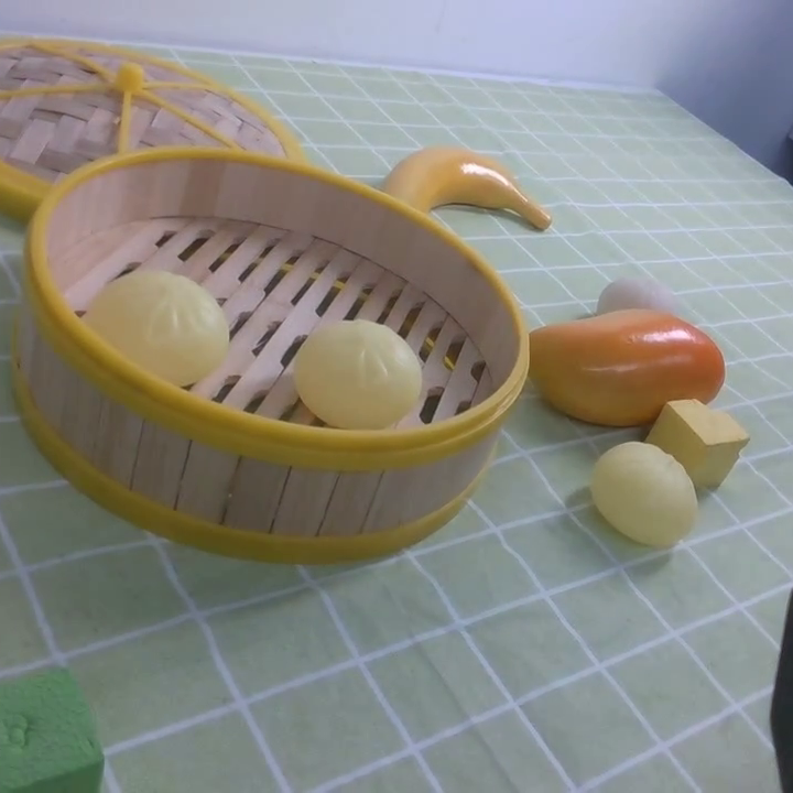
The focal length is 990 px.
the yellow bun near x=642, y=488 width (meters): 0.055
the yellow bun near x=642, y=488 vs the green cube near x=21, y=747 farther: yellow bun
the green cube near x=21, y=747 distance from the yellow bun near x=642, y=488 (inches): 11.5
